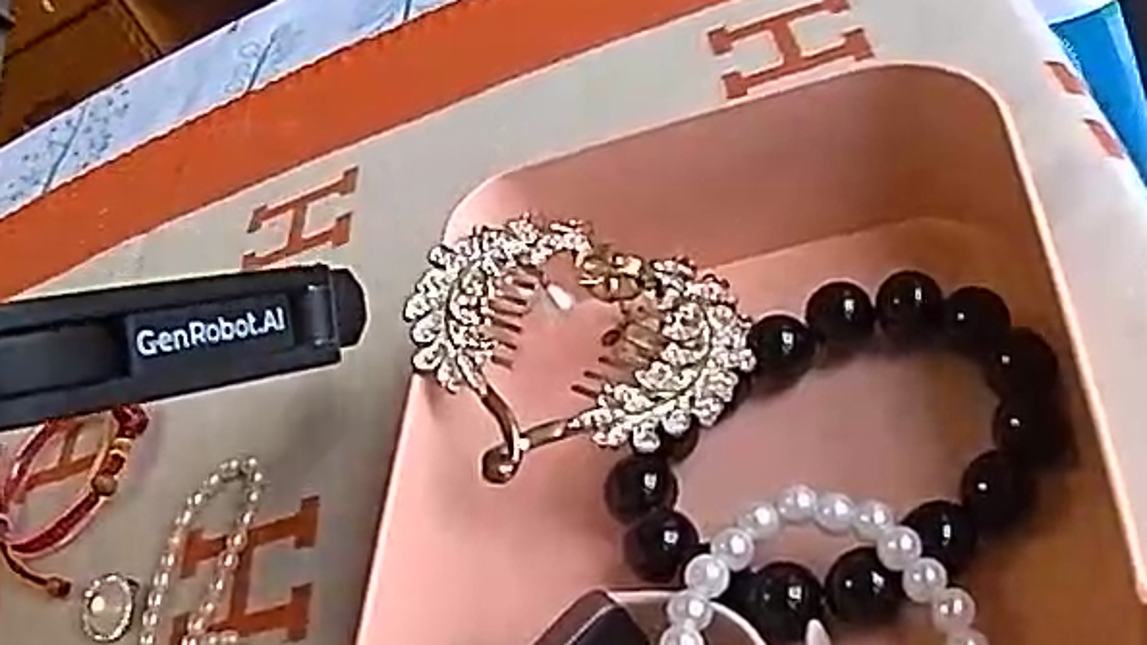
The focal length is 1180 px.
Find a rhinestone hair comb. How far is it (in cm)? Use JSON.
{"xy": [671, 358], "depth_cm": 24.4}
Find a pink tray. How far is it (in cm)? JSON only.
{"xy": [864, 174], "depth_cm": 26.4}
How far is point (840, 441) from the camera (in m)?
0.24
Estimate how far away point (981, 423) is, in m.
0.22
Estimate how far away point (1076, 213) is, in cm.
25.3
